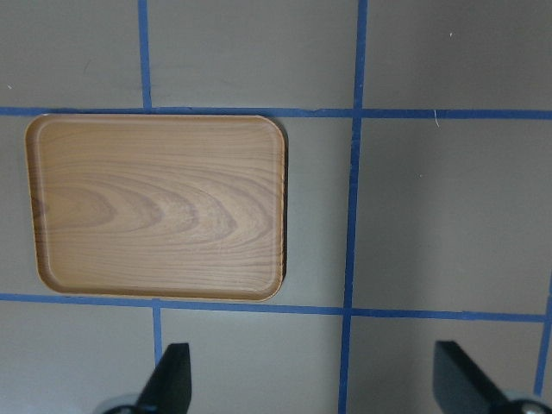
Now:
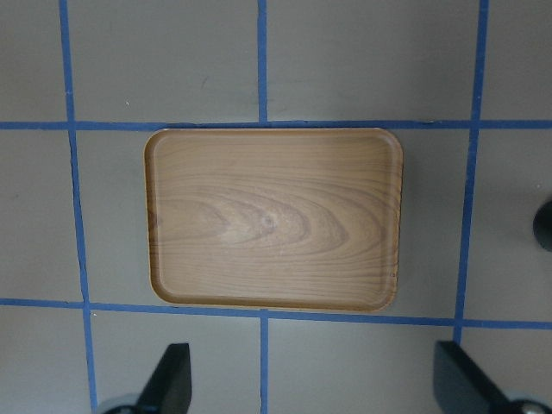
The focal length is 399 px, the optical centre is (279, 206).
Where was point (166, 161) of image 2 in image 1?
[50, 147]
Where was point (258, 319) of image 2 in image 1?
[150, 309]
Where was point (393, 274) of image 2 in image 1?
[280, 263]
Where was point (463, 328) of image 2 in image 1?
[352, 317]
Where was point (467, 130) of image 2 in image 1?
[350, 119]
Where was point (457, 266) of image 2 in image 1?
[344, 256]
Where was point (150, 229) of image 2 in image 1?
[36, 217]
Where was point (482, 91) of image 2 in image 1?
[363, 80]
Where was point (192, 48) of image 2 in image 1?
[73, 31]
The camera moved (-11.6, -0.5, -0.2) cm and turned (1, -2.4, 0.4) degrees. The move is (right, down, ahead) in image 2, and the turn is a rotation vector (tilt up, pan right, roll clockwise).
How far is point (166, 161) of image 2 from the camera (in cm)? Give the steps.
Same point in image 1: (50, 147)
Lens distortion: small
Corrected for the turn = (50, 147) rotated by (-1, 2.4, -0.4) degrees = (72, 157)
Parallax in x = 72 − 166 = -94 px
Pixels from centre = 72 − 279 = -207 px
Depth = (focal length × move right − pixels from centre × move ahead) ÷ parallax = (399 × (-11.6) − (-207) × (-0.2)) ÷ (-94) = (-4628.4 − 41.4) ÷ (-94) = -4669.8 ÷ (-94) = 49.7 cm
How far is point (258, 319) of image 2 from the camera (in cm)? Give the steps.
Same point in image 1: (150, 309)
Lens distortion: small
Corrected for the turn = (150, 309) rotated by (-1, 2.4, -0.4) degrees = (168, 316)
Parallax in x = 168 − 258 = -90 px
Pixels from centre = 168 − 279 = -111 px
Depth = (focal length × move right − pixels from centre × move ahead) ÷ parallax = (399 × (-11.6) − (-111) × (-0.2)) ÷ (-90) = (-4628.4 − 22.2) ÷ (-90) = -4650.6 ÷ (-90) = 51.7 cm
